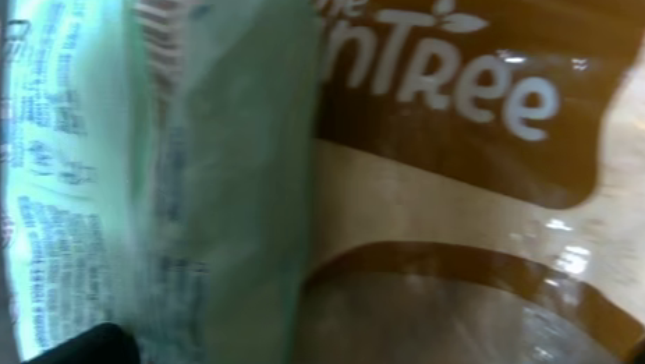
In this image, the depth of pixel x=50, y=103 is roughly 77 mm.
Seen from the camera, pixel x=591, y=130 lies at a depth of 66 mm.
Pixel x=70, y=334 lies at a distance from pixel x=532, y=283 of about 85 mm.
